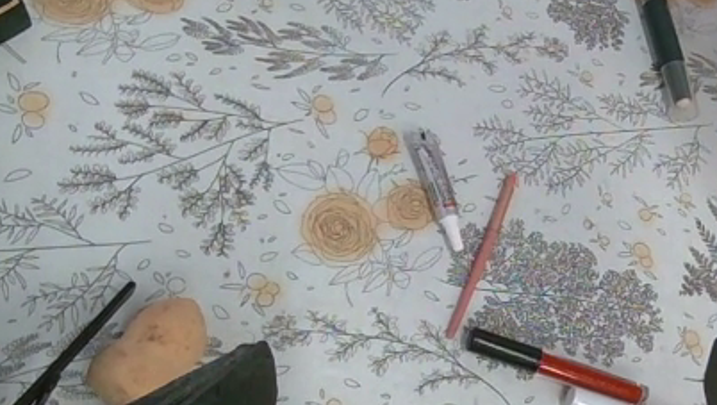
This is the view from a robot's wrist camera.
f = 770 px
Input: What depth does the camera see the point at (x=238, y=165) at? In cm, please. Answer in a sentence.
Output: From the lens, the point at (x=238, y=165) is about 41 centimeters away.
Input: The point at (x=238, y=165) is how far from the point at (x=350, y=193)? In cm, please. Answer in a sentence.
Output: The actual distance between the point at (x=350, y=193) and the point at (x=238, y=165) is close to 6 centimeters.
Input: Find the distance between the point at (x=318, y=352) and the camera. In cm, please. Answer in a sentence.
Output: The distance between the lens and the point at (x=318, y=352) is 38 centimeters.
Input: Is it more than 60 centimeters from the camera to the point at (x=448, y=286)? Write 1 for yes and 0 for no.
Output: 0
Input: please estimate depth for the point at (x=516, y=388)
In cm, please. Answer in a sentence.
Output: The z-distance from the camera to the point at (x=516, y=388) is 39 centimeters.
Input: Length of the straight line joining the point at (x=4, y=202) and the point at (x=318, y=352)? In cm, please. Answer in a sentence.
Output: The point at (x=4, y=202) and the point at (x=318, y=352) sit about 16 centimeters from each other.
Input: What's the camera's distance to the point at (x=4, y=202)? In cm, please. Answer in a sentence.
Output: By my estimate, the point at (x=4, y=202) is 39 centimeters from the camera.
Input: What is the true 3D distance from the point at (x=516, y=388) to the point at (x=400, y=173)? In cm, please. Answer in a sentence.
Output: Going straight from the point at (x=516, y=388) to the point at (x=400, y=173) covers 13 centimeters.
